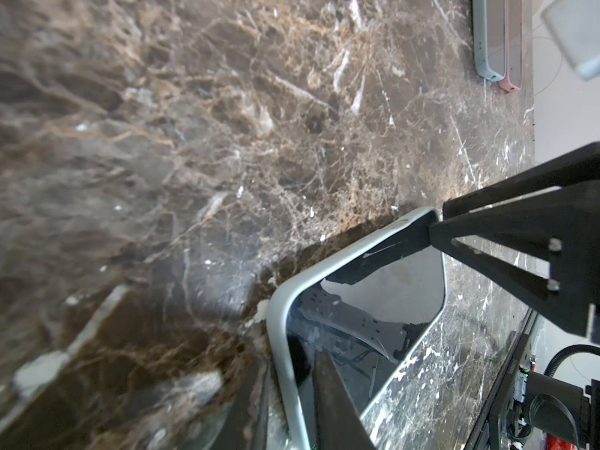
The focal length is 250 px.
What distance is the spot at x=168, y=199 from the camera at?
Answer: 7.6 centimeters
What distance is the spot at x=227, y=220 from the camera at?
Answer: 8.9 centimeters
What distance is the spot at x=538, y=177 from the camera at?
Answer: 14.0 centimeters
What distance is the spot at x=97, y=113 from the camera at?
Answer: 6.5 centimeters
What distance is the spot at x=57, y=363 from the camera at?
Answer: 6.0 centimeters
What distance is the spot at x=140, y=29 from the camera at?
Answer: 7.1 centimeters
